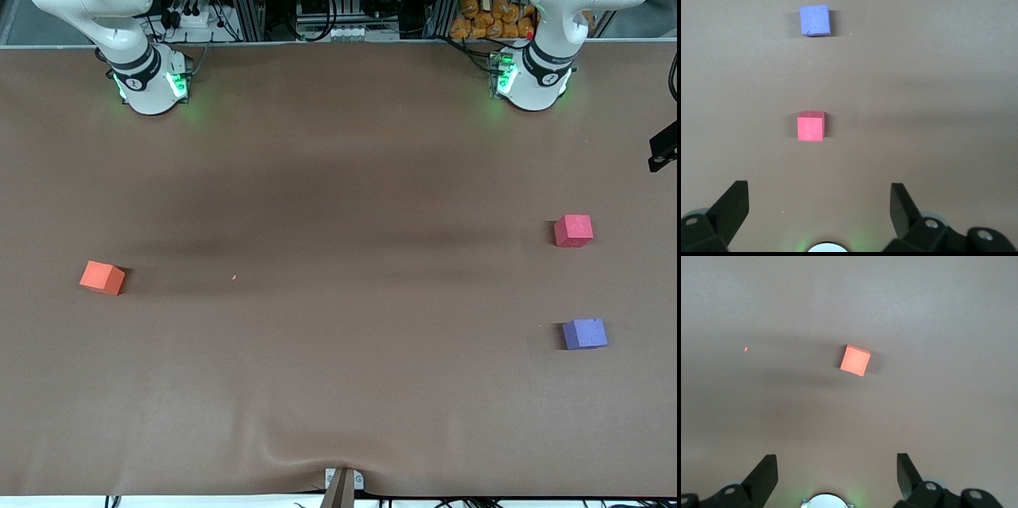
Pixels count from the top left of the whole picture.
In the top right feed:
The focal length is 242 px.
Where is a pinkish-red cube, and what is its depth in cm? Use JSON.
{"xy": [811, 127], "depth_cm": 57.8}
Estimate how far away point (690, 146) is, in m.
0.664
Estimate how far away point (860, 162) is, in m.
0.654
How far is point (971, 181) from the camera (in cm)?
65.3
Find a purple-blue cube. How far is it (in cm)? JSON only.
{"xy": [815, 20], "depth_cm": 52.6}
